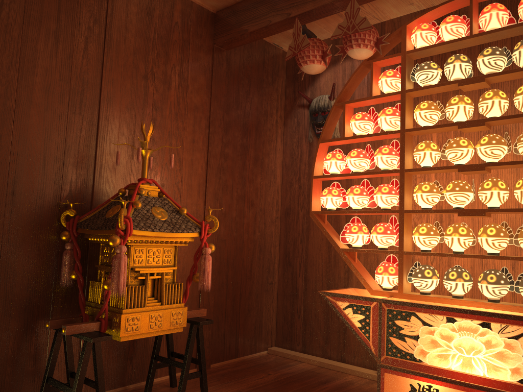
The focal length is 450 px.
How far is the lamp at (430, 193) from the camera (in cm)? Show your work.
Endpoints: (413, 196), (444, 196)
True size: about 16.4 cm
Size in pixels = 444 - 413 = 31 px
Distance from the camera = focal length * true size / size in pixels = 450 * 16.4 / 31 = 238.1 cm
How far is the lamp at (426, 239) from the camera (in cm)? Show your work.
Endpoints: (426, 222), (425, 252)
True size: about 15.5 cm
Size in pixels = sqrt((426 - 425)^2 + (252 - 222)^2) = 30 px
Distance from the camera = focal length * true size / size in pixels = 450 * 15.5 / 30 = 232.5 cm
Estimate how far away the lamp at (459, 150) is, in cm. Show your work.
Endpoints: (444, 150), (474, 150)
True size: about 15.5 cm
Size in pixels = 474 - 444 = 30 px
Distance from the camera = focal length * true size / size in pixels = 450 * 15.5 / 30 = 232.5 cm
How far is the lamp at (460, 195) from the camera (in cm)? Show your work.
Endpoints: (443, 191), (474, 191)
True size: about 15.5 cm
Size in pixels = 474 - 443 = 31 px
Distance from the camera = focal length * true size / size in pixels = 450 * 15.5 / 31 = 225.0 cm
